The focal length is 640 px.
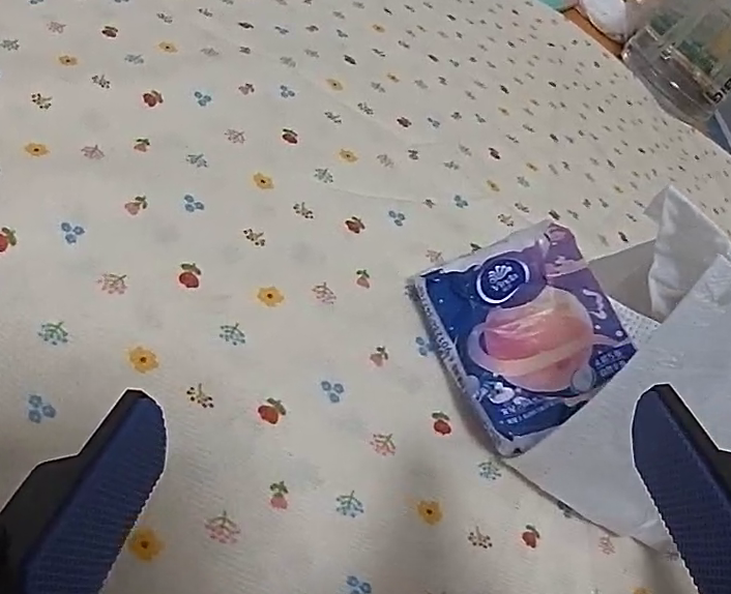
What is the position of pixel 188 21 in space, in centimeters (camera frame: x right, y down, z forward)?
(-8.1, -12.3, 26.1)

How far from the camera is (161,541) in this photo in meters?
0.134

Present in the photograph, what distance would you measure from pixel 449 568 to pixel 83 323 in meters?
0.119

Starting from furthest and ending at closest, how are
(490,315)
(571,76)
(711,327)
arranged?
(571,76), (490,315), (711,327)

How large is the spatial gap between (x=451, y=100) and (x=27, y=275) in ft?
0.818

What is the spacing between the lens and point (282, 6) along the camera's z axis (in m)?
0.312

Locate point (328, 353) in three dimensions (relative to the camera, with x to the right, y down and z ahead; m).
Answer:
(-0.011, 0.017, 0.193)

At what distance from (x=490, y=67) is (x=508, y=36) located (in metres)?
0.084

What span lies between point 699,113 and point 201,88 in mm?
540

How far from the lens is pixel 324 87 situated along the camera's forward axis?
0.913 feet

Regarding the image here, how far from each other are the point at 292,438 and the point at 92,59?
0.159m

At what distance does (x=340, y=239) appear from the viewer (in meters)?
0.224

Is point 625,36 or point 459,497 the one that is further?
point 625,36

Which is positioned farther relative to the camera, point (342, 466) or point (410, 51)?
point (410, 51)

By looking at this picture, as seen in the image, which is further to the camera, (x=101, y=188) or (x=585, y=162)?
(x=585, y=162)

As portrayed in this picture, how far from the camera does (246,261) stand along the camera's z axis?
198mm

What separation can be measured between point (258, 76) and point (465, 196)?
0.347 ft

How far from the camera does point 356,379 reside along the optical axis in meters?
0.192

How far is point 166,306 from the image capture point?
0.173 meters

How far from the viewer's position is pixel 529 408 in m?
0.193

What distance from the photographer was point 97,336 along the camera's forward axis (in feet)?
0.511

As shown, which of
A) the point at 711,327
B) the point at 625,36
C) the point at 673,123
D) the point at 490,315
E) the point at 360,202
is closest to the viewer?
the point at 711,327

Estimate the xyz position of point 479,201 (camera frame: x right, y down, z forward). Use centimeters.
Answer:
(5.2, -4.3, 28.5)
